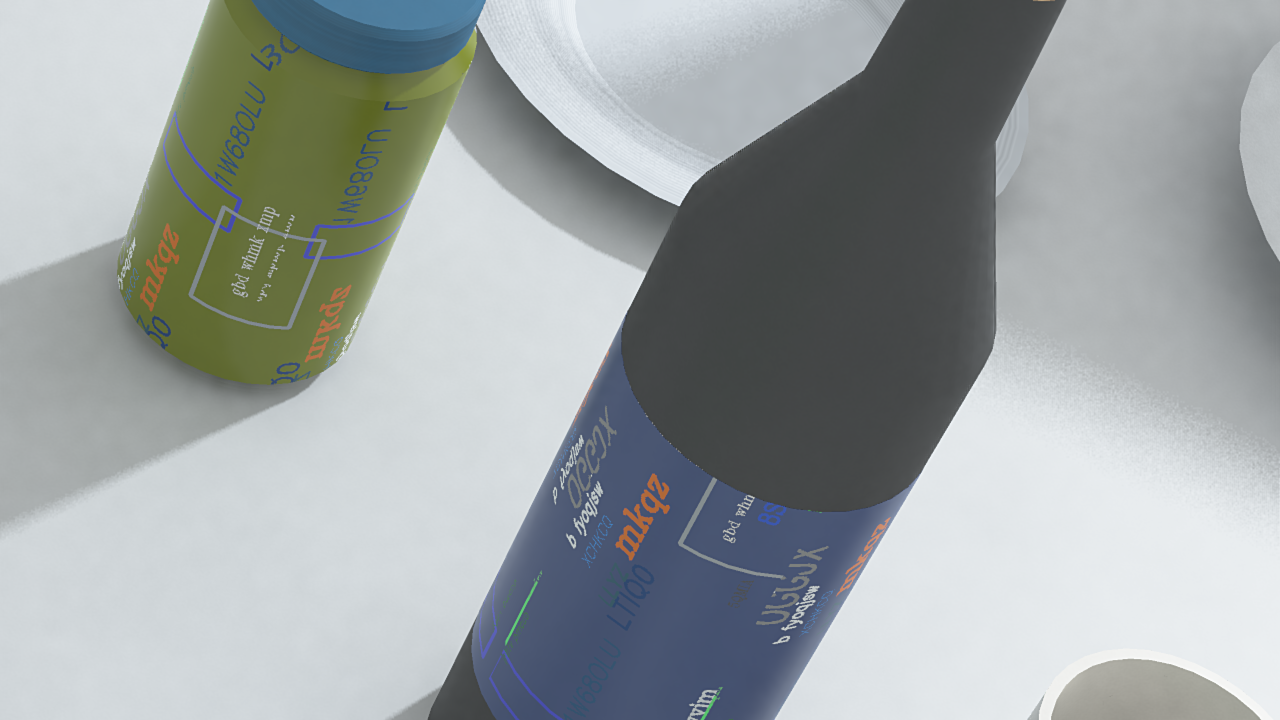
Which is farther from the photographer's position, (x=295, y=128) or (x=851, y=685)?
(x=851, y=685)

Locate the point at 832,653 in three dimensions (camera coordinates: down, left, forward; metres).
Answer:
(0.079, -0.052, 1.043)

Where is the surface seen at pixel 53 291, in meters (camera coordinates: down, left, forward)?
(-0.018, 0.156, 1.035)

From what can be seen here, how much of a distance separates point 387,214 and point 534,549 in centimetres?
12.7

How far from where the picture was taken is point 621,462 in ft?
2.86

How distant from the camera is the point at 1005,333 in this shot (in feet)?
3.79

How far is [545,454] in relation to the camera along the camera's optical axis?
1056 mm

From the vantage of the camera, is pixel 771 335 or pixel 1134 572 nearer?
pixel 771 335

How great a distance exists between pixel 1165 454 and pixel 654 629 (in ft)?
0.98

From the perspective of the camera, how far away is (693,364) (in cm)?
84.3

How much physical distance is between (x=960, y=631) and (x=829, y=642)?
4.2 cm

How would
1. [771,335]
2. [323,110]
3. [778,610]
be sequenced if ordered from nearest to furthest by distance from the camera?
[771,335] < [778,610] < [323,110]

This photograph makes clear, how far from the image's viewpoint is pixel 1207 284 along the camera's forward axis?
47.44 inches

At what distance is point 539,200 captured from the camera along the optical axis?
112.6cm

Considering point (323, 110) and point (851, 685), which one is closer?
point (323, 110)

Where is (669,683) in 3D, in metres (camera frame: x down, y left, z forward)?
(0.075, -0.007, 0.898)

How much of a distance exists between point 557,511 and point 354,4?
0.14m

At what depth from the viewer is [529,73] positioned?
1141 mm

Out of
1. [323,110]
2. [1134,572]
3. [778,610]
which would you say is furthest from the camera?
[1134,572]

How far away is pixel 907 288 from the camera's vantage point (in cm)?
82.3

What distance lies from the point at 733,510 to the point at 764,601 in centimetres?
3.1

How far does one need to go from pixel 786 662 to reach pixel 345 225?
0.570 ft

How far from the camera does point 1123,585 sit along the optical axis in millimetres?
1100
